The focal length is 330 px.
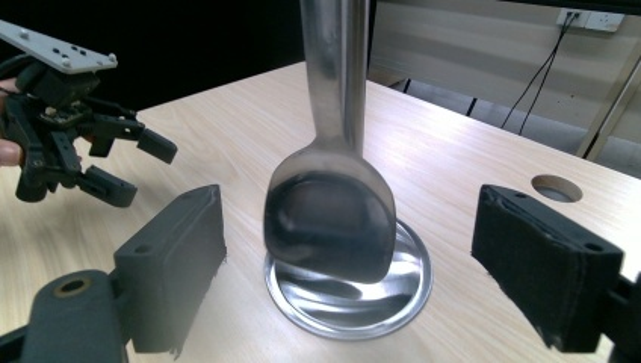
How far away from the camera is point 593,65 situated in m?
1.153

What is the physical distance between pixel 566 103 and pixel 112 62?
151.1 cm

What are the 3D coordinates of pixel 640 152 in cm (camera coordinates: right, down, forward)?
(148.7, -14.1, 151.2)

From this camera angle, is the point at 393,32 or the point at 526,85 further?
the point at 393,32

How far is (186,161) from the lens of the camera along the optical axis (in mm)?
432

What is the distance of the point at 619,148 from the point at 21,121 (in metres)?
2.087

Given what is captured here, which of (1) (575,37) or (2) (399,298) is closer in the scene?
(2) (399,298)

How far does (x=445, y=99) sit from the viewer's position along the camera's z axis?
209.6 centimetres

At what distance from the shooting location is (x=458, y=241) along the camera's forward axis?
306 mm

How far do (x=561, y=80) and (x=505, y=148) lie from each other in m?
1.108

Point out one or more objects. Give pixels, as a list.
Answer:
- blade [330, 217]

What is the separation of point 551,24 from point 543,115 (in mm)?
345

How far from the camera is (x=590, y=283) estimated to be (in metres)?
0.065

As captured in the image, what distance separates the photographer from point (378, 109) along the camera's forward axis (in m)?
0.532

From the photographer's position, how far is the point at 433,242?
0.306 m

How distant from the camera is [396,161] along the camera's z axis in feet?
1.357

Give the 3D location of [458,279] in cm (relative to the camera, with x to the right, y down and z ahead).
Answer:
(11.7, 8.1, 27.4)

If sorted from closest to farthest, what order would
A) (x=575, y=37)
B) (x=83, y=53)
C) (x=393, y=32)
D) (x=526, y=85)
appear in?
(x=83, y=53) < (x=575, y=37) < (x=526, y=85) < (x=393, y=32)
